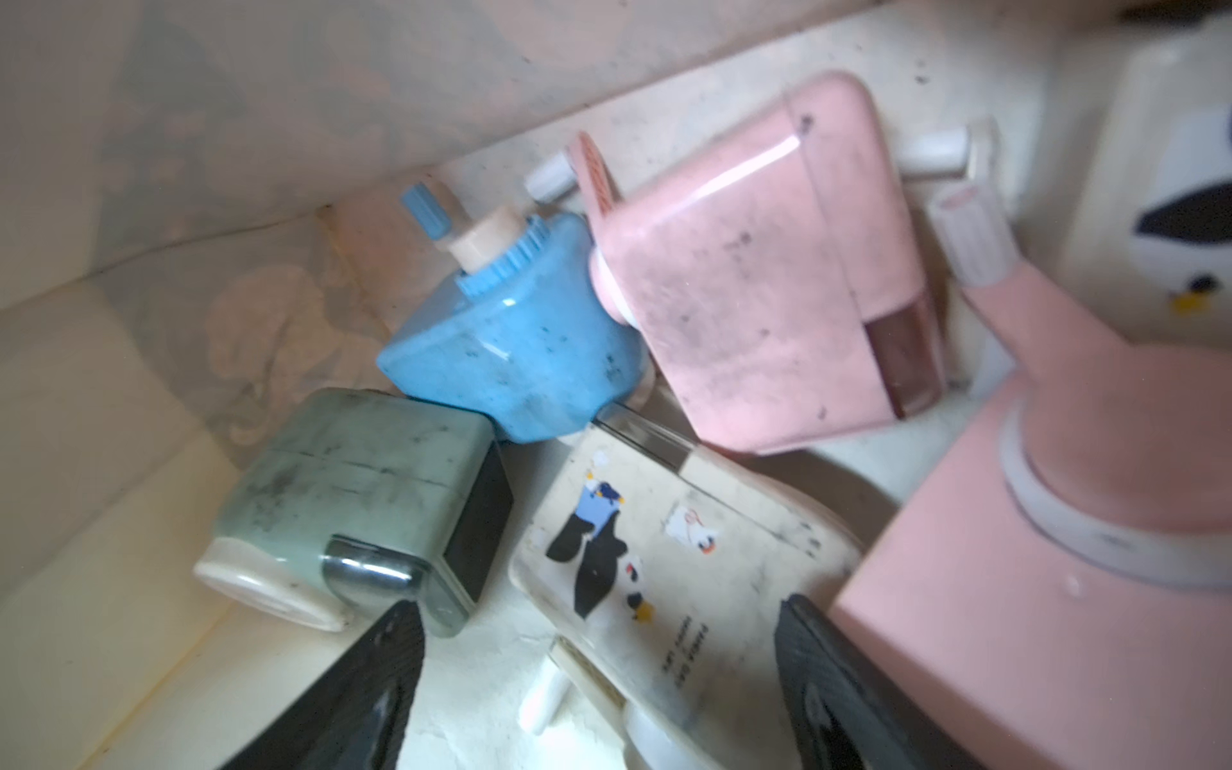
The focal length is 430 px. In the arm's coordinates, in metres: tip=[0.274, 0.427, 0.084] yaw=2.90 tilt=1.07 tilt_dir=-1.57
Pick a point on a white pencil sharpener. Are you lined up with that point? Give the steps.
White pencil sharpener: pixel (667, 566)
Spot straight below the gripper: (643, 629)
Offset right in the picture ≈ 0.008 m
Offset up in the picture ≈ 0.014 m
Picture right, in the arm's axes = (cos(yaw), sin(yaw)) = (cos(2.90), sin(2.90)) = (-0.971, 0.239)
Picture up, in the arm's axes = (-sin(yaw), cos(yaw)) = (-0.239, -0.971)
Move = offset right × picture right + offset up × picture up = 0.008 × (-0.971, 0.239) + 0.014 × (-0.239, -0.971) = (-0.011, -0.012) m
Target = tip + move = (0.274, 0.427) + (-0.011, -0.012) = (0.263, 0.415) m
Length of the move = √((-0.011)² + (-0.012)²) = 0.016 m
Lined up (within 0.02 m)? 0.016 < 0.02, so yes
